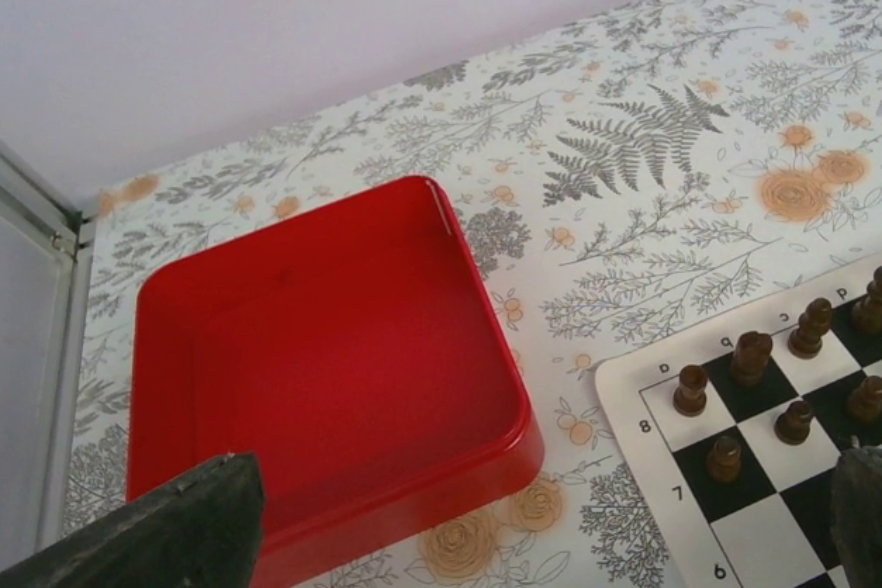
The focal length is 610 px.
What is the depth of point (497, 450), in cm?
26.5
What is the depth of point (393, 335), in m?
0.365
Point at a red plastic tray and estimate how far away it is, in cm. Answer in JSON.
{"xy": [325, 362], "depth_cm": 36.2}
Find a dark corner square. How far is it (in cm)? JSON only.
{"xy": [722, 498], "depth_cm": 28.9}
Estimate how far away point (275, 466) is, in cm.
32.7
